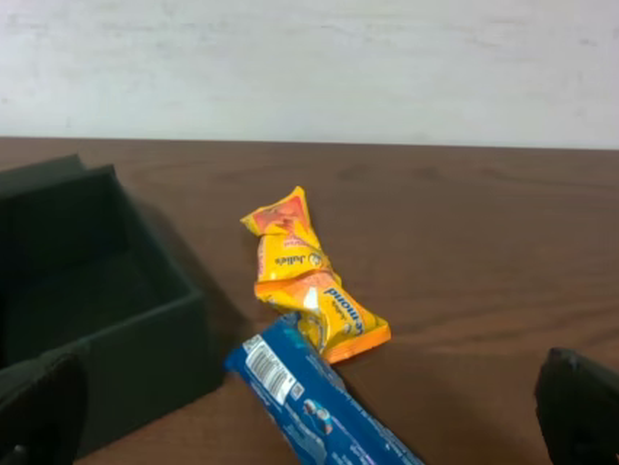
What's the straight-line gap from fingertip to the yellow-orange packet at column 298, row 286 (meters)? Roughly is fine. 0.22
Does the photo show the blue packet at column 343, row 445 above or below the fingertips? Below.
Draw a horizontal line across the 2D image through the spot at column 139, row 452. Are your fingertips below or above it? Above.
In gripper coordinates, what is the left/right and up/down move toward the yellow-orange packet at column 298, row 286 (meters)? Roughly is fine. left 0.01; down 0.11
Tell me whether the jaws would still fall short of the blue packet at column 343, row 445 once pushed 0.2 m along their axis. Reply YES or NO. NO.
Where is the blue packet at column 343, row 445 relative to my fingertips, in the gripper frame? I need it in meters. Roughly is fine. right 0.02; down 0.12; forward 0.08
